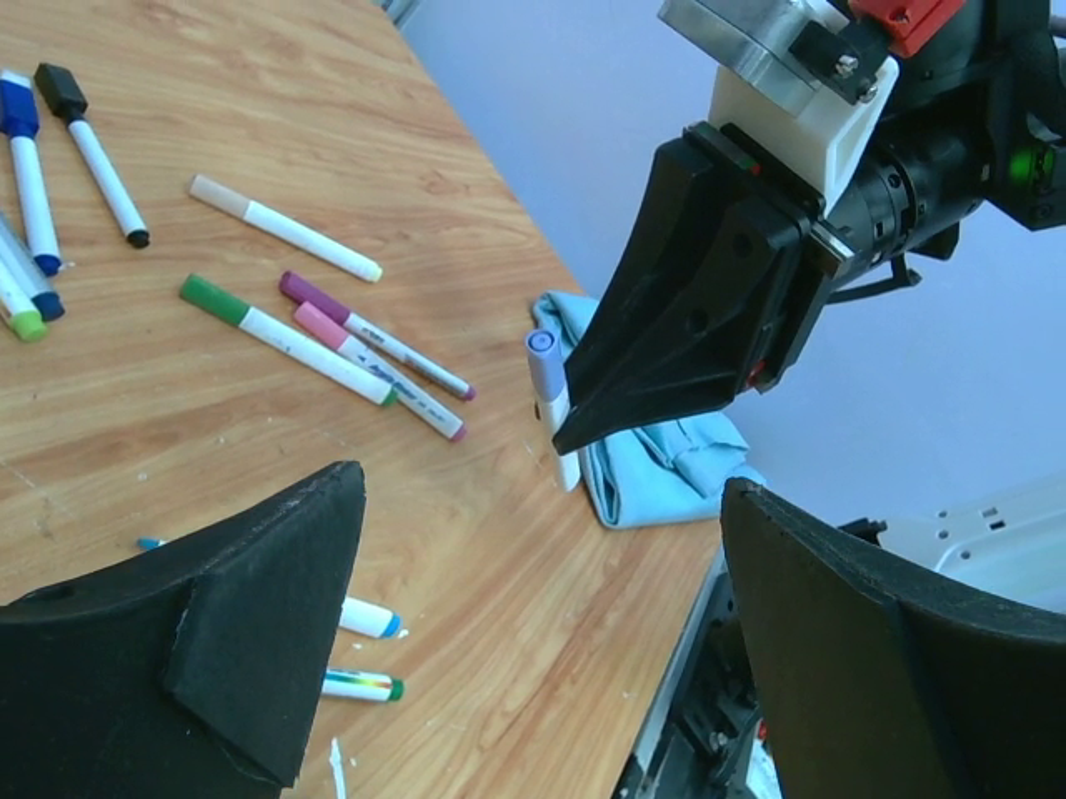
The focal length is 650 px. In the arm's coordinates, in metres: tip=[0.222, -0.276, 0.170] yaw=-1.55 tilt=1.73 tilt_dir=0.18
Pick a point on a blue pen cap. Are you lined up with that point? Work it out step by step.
Blue pen cap: at (543, 353)
Spot straight below the gripper: (212, 724)
Offset right in the picture ~ 0.011 m
Offset up in the picture ~ 0.081 m
Picture right, in the arm's axes = (cos(yaw), sin(yaw)) = (cos(-1.55), sin(-1.55)) = (0.021, -1.000)
Picture up, in the arm's axes = (-sin(yaw), cos(yaw)) = (1.000, 0.021)
Move = offset right * picture right + offset up * picture up = 0.011 * (0.021, -1.000) + 0.081 * (1.000, 0.021) = (0.081, -0.009) m
Target = tip + move = (0.222, -0.276) + (0.081, -0.009) = (0.303, -0.285) m
Length of the move = sqrt(0.081**2 + (-0.009)**2) = 0.081 m
Lined up (within 0.02 m)? 0.081 >= 0.02, so no
